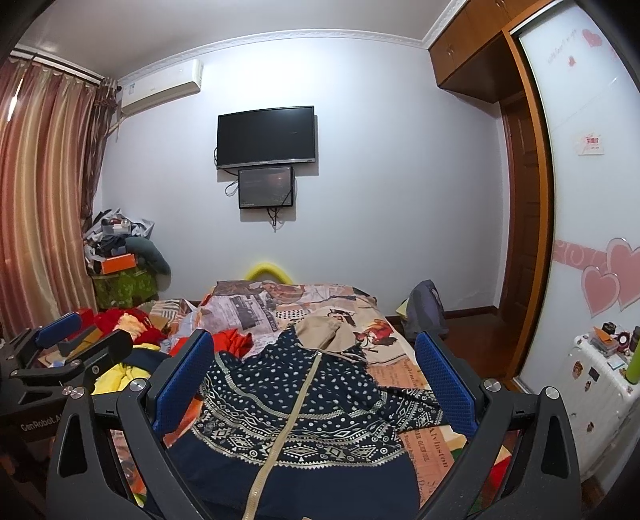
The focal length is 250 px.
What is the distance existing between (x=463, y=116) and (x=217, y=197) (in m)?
2.19

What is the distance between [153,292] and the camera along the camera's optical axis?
1.75m

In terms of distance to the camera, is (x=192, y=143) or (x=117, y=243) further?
(x=192, y=143)

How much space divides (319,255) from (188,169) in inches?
49.59

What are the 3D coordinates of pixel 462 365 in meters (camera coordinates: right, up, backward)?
(0.059, -0.039, -0.078)

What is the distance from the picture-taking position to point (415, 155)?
64.82 inches

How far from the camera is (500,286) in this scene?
1.84 meters

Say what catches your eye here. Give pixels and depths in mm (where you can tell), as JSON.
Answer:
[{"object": "wardrobe door", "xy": [592, 200]}, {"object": "white suitcase", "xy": [600, 384]}, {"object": "backpack", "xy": [426, 308], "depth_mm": 1644}]

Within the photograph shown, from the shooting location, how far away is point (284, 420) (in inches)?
15.30

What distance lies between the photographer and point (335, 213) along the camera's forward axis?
69.07 inches

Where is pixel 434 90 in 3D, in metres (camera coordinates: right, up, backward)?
(1.037, 1.484, -1.508)

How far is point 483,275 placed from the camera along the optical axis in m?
1.86

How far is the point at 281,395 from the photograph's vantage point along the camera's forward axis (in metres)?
0.48

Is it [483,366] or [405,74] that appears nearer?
[483,366]

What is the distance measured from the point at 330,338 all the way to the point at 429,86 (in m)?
2.13

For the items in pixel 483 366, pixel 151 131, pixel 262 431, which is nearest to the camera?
pixel 262 431

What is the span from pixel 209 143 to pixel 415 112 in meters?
1.65

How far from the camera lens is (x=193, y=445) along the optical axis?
302mm
